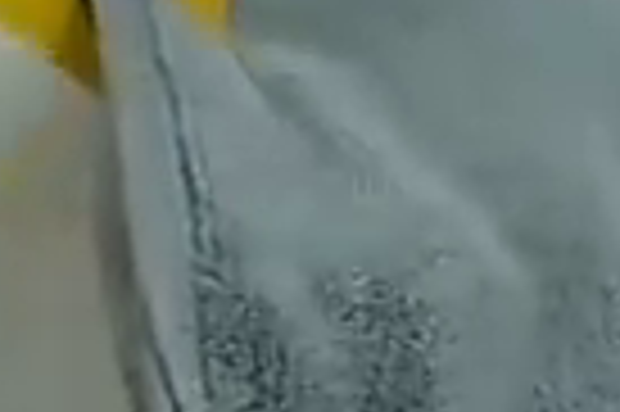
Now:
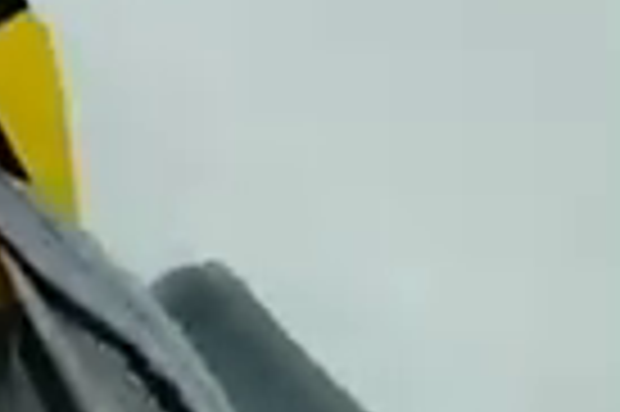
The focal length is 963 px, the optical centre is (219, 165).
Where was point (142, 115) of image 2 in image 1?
out of view
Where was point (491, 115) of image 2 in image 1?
out of view
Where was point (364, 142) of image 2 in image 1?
out of view
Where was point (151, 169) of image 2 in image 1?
out of view
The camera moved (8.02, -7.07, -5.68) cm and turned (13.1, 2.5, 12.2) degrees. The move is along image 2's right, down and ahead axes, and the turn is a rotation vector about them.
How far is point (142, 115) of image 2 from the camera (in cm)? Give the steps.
Same point in image 1: out of view, so can't triangulate
Estimated depth ≈ 37.6 cm
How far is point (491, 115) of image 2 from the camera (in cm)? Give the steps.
Same point in image 1: out of view, so can't triangulate
Estimated depth ≈ 35.8 cm
